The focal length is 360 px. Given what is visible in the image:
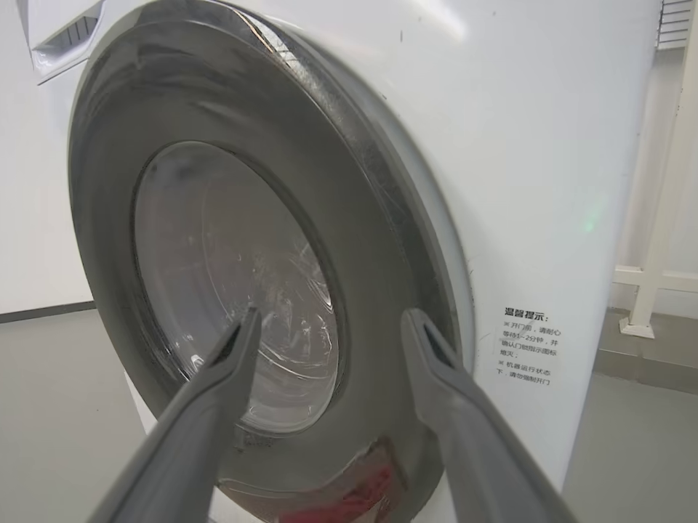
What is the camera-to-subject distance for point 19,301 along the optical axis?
1.289 metres

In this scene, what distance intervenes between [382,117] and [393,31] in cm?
4.3

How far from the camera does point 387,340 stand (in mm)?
202

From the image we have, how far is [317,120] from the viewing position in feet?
0.592

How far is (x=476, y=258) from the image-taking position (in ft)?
0.677

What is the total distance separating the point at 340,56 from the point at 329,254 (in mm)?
116

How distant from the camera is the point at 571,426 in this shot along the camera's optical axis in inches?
8.26

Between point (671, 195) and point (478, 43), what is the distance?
2.755 ft

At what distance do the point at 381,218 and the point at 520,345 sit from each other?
11.1cm

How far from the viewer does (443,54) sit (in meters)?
0.181

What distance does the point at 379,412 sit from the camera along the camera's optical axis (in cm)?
22.9

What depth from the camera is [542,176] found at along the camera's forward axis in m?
0.178

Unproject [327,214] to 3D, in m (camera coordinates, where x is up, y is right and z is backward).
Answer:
(0.026, -0.013, -0.199)

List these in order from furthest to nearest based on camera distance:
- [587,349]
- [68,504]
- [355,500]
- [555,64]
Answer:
[68,504] > [355,500] > [587,349] > [555,64]

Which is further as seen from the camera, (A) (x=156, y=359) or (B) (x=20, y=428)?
(B) (x=20, y=428)

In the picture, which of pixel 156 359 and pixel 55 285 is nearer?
pixel 156 359

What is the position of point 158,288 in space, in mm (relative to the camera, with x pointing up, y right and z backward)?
(-32, -228, -404)

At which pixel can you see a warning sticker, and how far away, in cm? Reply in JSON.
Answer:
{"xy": [527, 344], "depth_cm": 20.8}
